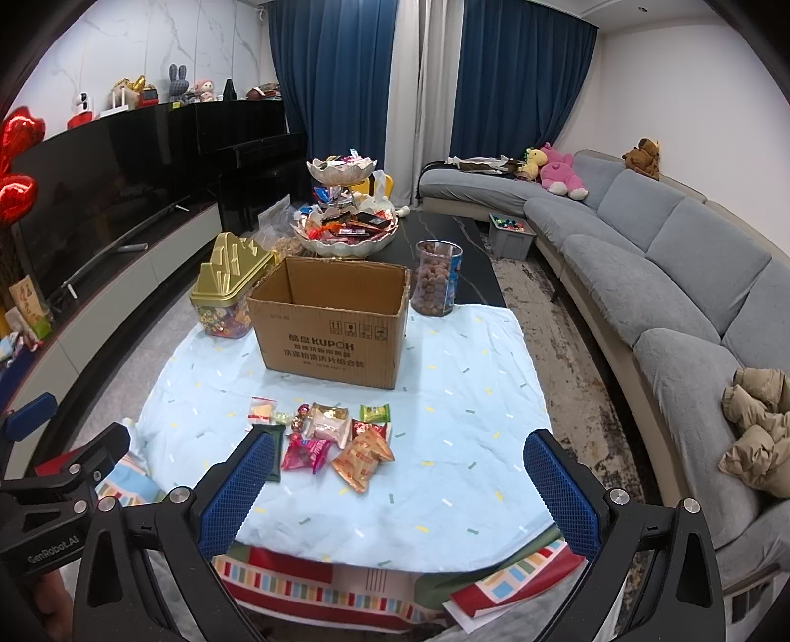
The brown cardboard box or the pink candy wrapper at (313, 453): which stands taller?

brown cardboard box

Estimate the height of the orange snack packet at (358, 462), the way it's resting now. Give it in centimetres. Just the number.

4.0

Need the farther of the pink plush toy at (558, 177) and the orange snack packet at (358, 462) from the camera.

pink plush toy

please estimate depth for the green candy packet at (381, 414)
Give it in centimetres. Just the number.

44.3

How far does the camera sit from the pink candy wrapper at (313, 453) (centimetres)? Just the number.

36.6

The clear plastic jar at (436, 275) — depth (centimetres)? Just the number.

60.5

